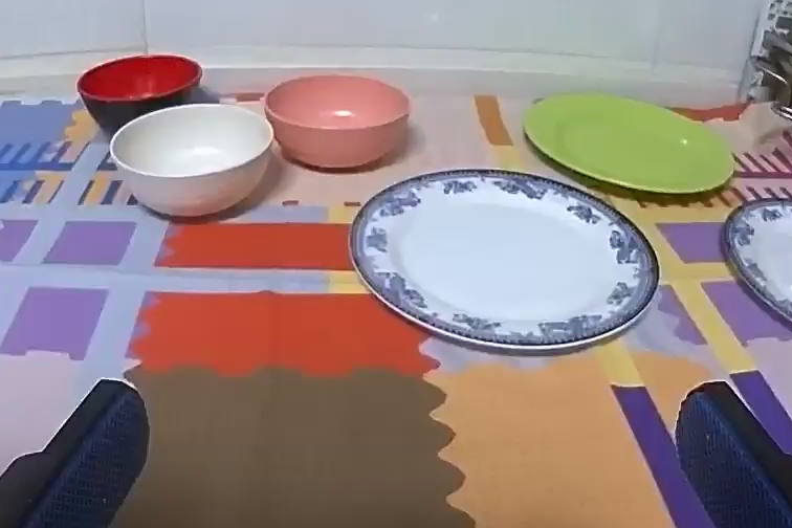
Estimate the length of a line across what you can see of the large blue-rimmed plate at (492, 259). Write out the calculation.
Real size ≈ 21.1 cm
Edge pixels: (351, 241), (657, 280)
Size in pixels = √((657 − 351)² + (280 − 241)²) = 308 px
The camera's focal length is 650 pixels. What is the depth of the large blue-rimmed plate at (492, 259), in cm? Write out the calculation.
Distance = focal length × real size ÷ size in pixels = 650 × 21.1 ÷ 308 = 44.5 cm
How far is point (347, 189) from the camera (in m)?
0.522
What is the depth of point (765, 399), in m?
0.336
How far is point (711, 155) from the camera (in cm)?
59.9
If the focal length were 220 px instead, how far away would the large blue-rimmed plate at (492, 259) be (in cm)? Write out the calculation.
Distance = focal length × real size ÷ size in pixels = 220 × 21.1 ÷ 308 = 15.1 cm
